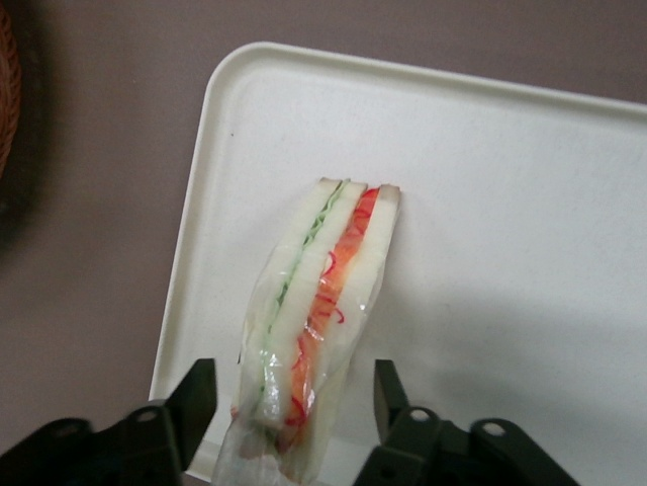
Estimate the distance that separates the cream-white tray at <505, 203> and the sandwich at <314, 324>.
125 millimetres.

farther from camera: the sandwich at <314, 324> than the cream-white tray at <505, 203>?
No.

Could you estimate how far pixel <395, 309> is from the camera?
224 millimetres.

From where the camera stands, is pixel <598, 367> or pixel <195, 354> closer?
Pixel <598, 367>.

